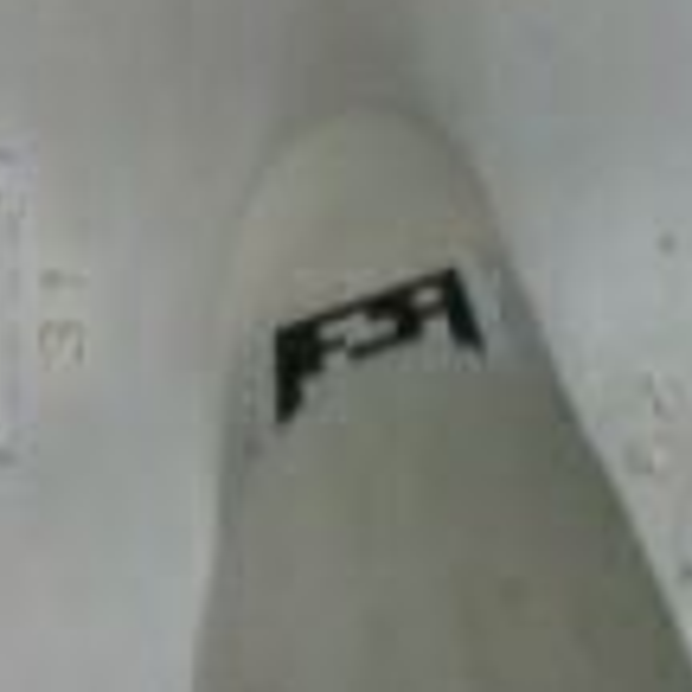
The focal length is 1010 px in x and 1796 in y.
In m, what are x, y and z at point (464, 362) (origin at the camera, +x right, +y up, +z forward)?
(0.010, -0.001, 0.091)

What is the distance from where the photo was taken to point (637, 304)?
0.148 metres

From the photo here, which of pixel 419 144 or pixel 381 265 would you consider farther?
pixel 419 144

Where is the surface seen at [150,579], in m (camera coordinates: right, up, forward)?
(-0.029, -0.020, 0.149)

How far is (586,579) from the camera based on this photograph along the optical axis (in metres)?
0.071

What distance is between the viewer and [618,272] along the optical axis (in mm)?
147

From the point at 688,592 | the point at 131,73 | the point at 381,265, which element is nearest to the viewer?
the point at 381,265

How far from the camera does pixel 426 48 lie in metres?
0.139

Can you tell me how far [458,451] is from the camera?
0.080 m

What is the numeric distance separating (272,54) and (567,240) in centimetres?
4.4

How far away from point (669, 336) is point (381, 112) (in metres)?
0.046

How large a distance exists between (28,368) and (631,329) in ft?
0.282

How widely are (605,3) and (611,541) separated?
0.239 feet

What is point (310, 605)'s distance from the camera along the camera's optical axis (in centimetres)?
7.3

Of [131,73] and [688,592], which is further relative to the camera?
[688,592]

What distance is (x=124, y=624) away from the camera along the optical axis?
15.0 cm

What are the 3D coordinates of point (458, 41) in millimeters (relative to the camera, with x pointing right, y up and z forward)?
(15, 23, 139)

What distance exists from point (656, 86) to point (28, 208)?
0.086 m

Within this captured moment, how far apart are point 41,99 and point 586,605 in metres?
0.092

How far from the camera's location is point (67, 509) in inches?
5.74

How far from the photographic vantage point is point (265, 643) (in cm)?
7.5

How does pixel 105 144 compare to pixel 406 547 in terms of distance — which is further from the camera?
pixel 105 144

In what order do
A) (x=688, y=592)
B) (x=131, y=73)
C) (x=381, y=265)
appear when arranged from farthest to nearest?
(x=688, y=592), (x=131, y=73), (x=381, y=265)
